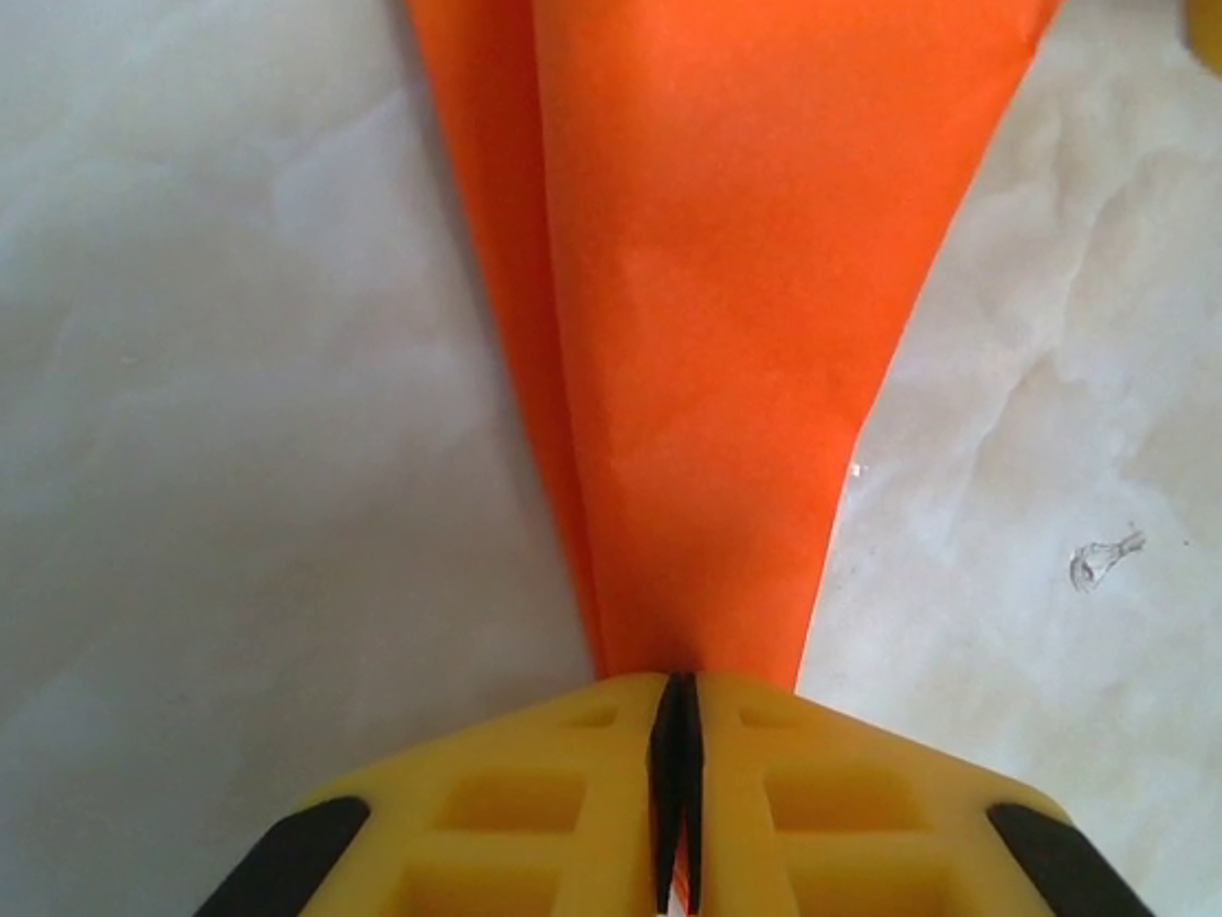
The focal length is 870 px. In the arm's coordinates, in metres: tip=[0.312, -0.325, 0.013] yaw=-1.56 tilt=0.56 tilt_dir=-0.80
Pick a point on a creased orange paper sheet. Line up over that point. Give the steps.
Creased orange paper sheet: at (724, 80)
Going straight down, the gripper lands at: (672, 708)
Offset right in the picture ≈ 0.000 m
Offset up in the picture ≈ 0.064 m
Picture right, in the arm's axes = (cos(yaw), sin(yaw)) = (cos(-1.56), sin(-1.56)) = (0.011, -1.000)
Picture up, in the arm's axes = (-sin(yaw), cos(yaw)) = (1.000, 0.011)
Move = offset right × picture right + offset up × picture up = 0.000 × (0.011, -1.000) + 0.064 × (1.000, 0.011) = (0.064, 0.001) m
Goal = tip + move = (0.312, -0.325) + (0.064, 0.001) = (0.376, -0.324) m
Distance to move = √(0.064² + 0.001²) = 0.064 m
Lined up before moving (within 0.02 m)? 0.064 ≥ 0.02, so no
